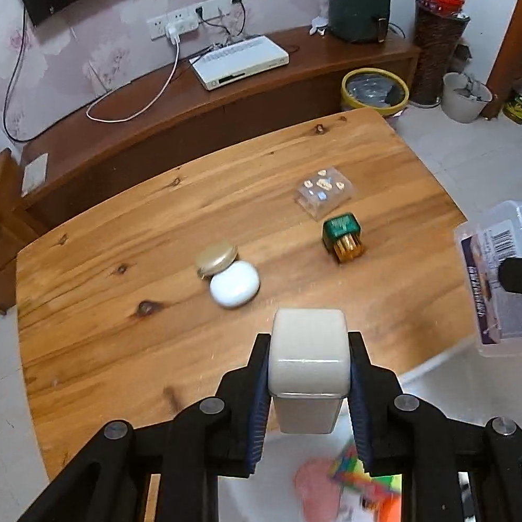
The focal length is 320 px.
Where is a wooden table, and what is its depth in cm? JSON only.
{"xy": [149, 288], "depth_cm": 35.0}
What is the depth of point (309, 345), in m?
0.098
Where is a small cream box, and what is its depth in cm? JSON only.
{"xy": [309, 367], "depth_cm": 9.3}
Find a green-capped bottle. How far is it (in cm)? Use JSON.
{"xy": [344, 238], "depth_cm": 34.3}
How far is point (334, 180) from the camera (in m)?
0.384
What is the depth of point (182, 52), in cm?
104.1
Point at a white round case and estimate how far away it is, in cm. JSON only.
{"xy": [235, 284], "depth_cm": 32.9}
